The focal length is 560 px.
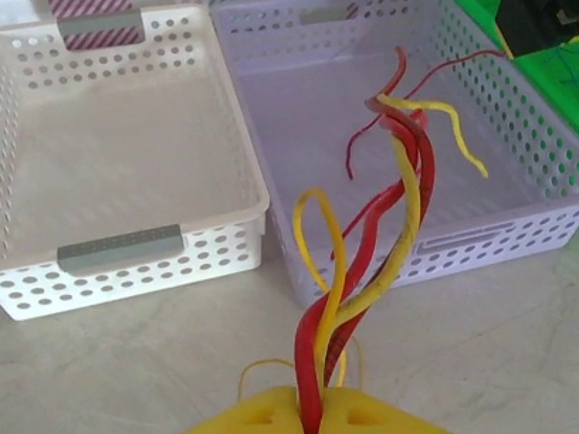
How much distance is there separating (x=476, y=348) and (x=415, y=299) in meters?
0.057

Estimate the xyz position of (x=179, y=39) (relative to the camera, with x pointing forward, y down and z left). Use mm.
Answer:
(579, -185, 114)

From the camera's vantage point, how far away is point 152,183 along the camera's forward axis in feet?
1.677

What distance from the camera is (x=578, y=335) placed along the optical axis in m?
0.413

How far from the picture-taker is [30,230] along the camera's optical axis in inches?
18.68

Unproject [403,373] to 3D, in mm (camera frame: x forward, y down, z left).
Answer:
(395, 111, -81)

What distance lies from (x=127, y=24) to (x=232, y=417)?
546 millimetres

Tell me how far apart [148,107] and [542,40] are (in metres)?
0.378

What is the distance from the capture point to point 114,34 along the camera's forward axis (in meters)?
0.560

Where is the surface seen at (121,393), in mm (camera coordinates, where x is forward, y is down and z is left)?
(387, 121, 115)

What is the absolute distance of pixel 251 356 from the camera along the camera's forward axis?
0.405 m

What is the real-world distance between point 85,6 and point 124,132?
0.611 ft

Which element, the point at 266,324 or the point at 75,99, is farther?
the point at 75,99

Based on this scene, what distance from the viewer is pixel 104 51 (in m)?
0.569

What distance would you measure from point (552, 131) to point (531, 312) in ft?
0.501

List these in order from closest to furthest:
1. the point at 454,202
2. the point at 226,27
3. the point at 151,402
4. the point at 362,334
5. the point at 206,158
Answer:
the point at 151,402 < the point at 362,334 < the point at 454,202 < the point at 206,158 < the point at 226,27

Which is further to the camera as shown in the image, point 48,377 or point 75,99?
point 75,99

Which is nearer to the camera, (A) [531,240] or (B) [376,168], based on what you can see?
(A) [531,240]

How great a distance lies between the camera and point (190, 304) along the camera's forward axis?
1.419ft

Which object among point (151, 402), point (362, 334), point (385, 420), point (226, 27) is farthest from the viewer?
point (226, 27)

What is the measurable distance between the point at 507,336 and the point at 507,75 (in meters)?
0.241

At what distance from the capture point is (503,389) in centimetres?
38.7

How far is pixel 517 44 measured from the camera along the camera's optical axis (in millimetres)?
429
